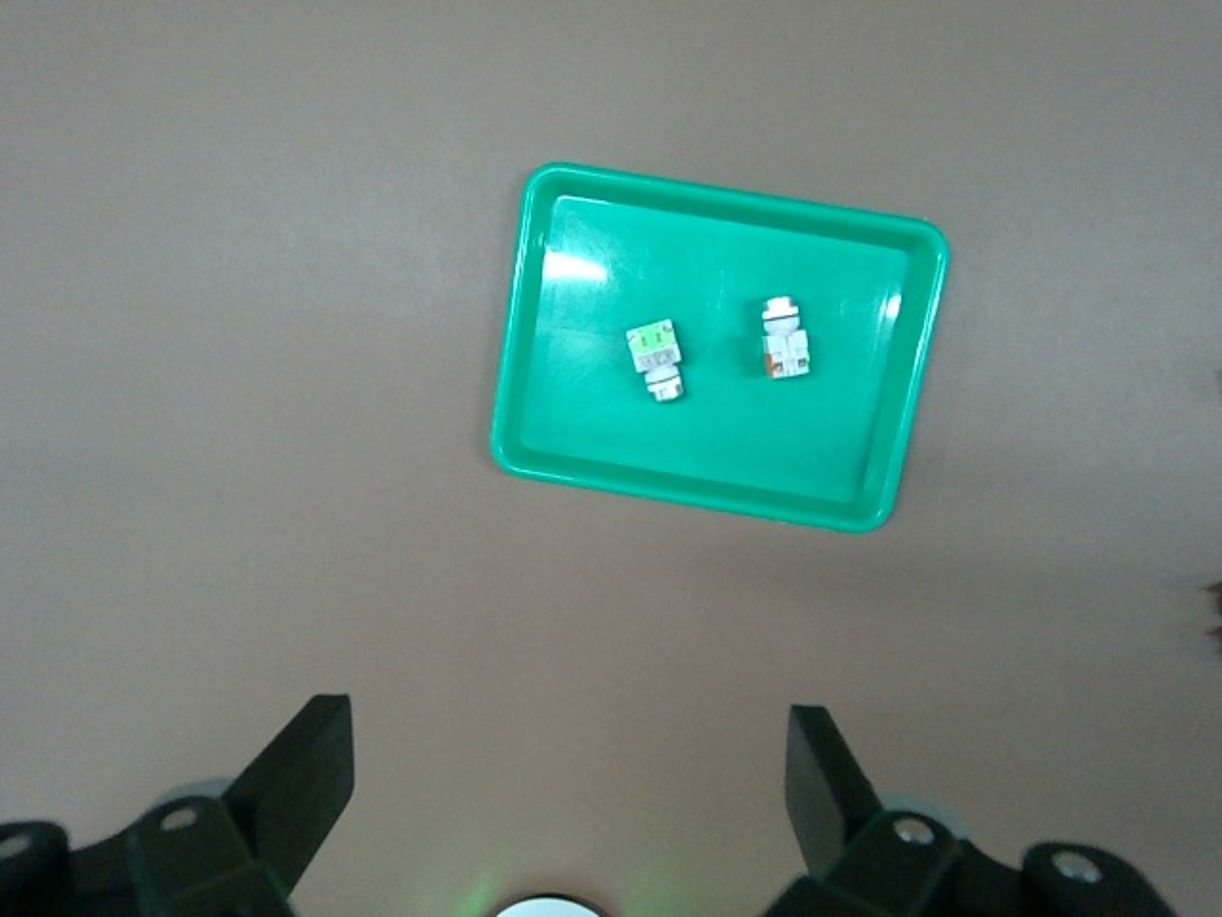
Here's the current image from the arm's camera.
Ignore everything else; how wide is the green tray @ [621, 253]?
33.7 cm

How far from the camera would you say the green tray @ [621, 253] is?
60.7 cm

